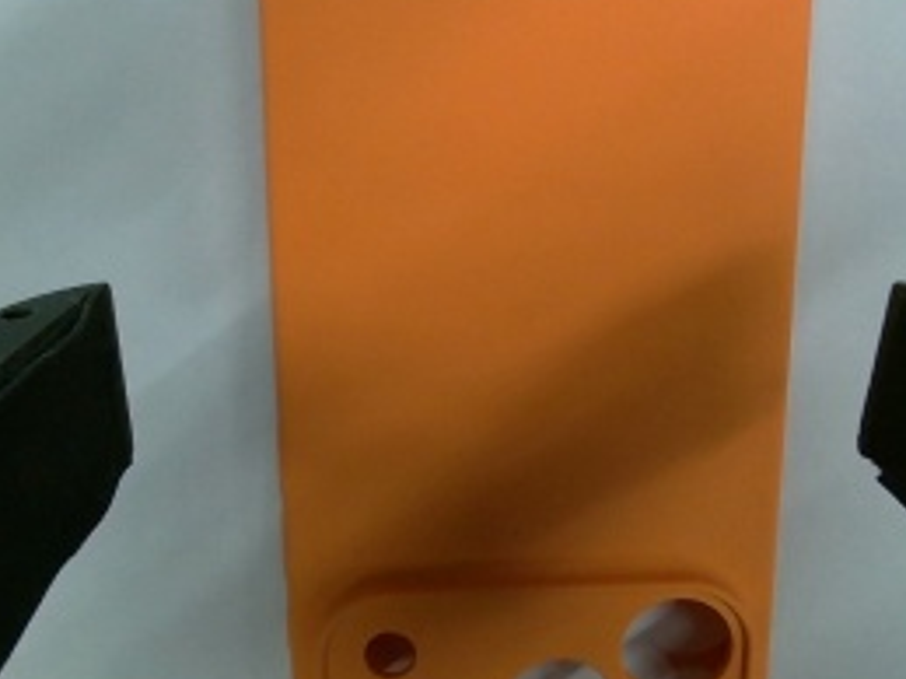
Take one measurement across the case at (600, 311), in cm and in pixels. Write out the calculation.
Real span ≈ 7.4 cm
Edges: (278, 311), (788, 311)
Apparent span = 788 - 278 = 510 px
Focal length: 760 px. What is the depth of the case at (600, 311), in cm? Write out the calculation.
Depth = focal length × real span / apparent span = 760 × 7.4 / 510 = 11.0 cm
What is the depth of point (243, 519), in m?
0.126
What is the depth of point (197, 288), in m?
0.119
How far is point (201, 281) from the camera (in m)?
0.118
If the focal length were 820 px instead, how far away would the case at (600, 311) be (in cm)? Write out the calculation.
Depth = focal length × real span / apparent span = 820 × 7.4 / 510 = 11.9 cm
